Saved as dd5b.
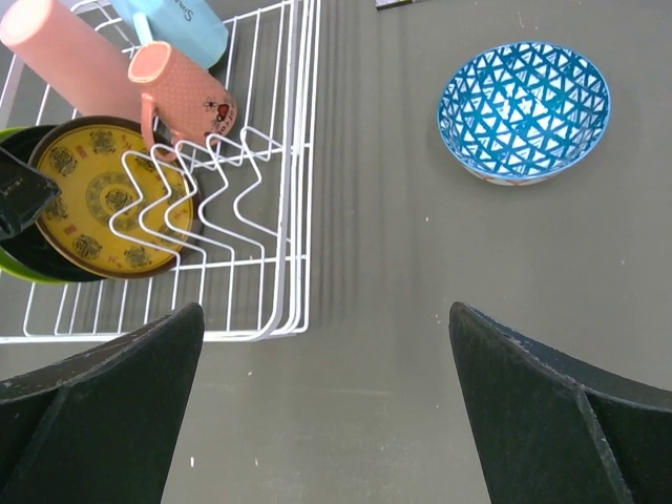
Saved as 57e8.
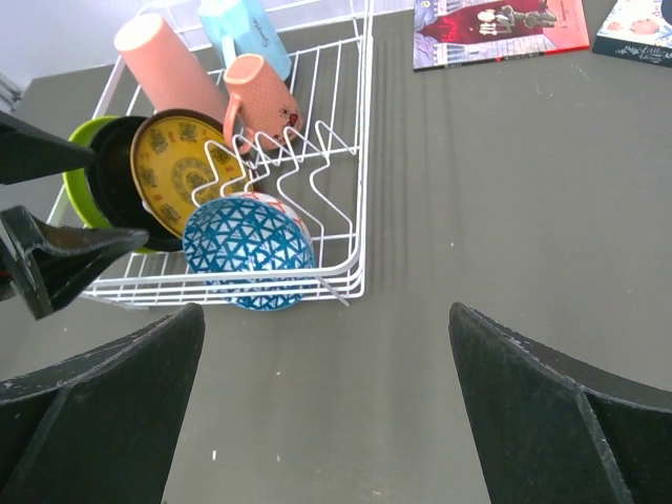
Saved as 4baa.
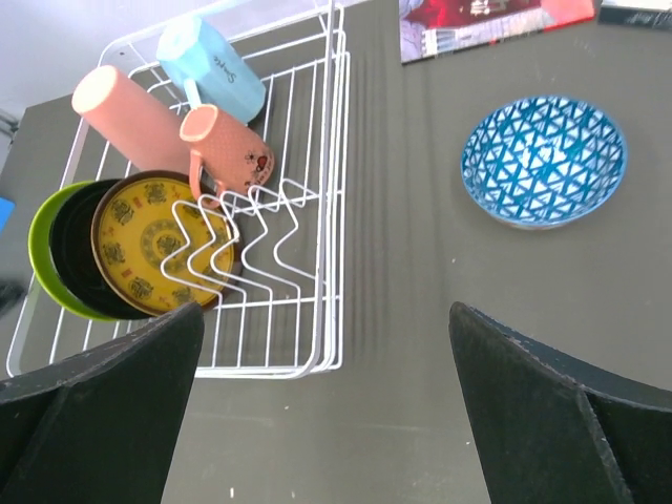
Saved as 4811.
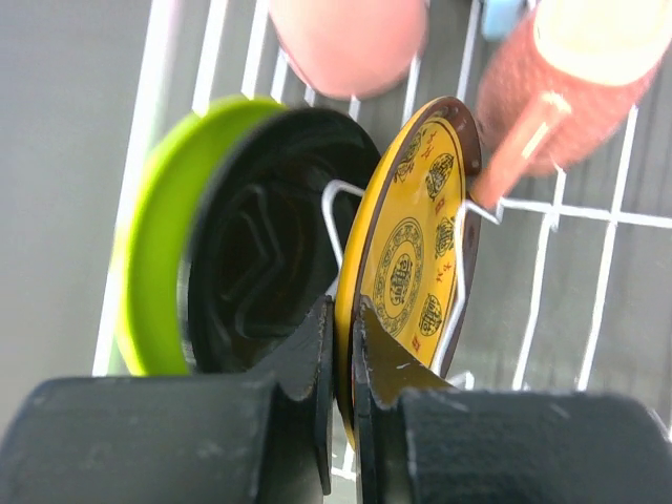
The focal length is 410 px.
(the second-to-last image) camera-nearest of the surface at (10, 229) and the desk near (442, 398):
The desk near (442, 398).
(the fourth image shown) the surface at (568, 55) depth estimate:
6 inches.
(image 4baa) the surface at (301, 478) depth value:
14 inches.
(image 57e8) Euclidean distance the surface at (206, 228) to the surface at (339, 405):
8 inches.
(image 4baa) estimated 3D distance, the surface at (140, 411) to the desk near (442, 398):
11 inches.
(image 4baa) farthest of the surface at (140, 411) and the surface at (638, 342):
The surface at (638, 342).
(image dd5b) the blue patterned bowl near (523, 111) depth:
14 inches.
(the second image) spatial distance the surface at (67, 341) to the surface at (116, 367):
18 inches.
